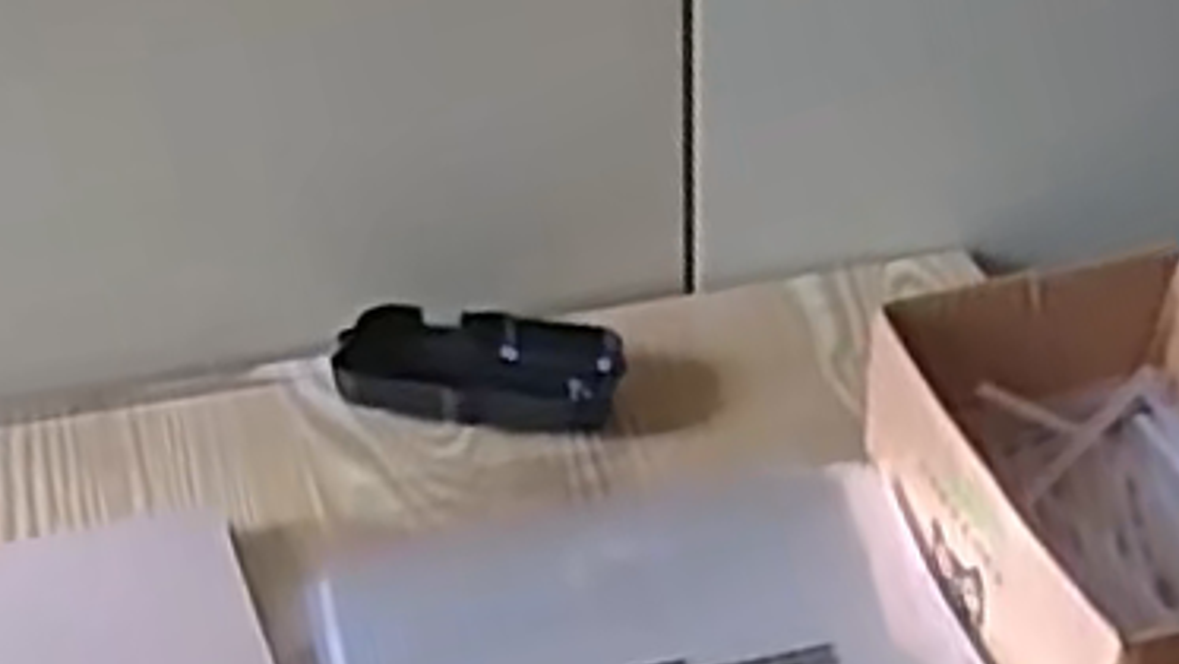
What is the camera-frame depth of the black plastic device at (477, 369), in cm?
71.9
